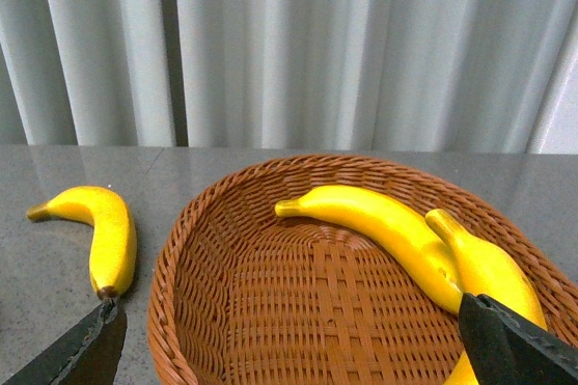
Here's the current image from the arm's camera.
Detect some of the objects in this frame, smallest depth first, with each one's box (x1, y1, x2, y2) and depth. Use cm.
1. yellow banana: [26, 186, 137, 298], 33.6 cm
2. yellow banana: [275, 185, 462, 314], 34.4 cm

